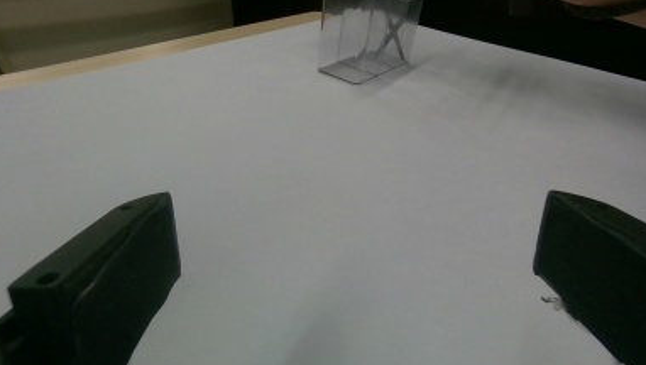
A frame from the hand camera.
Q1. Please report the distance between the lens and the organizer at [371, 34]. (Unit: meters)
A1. 0.378 m

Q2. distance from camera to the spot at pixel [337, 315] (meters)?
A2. 0.177 m

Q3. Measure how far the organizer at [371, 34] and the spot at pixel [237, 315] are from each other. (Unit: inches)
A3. 12.3 in

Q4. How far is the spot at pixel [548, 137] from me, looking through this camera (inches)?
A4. 13.7 in

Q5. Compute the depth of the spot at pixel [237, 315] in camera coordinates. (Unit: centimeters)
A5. 17.1 cm

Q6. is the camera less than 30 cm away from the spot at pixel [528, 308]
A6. yes

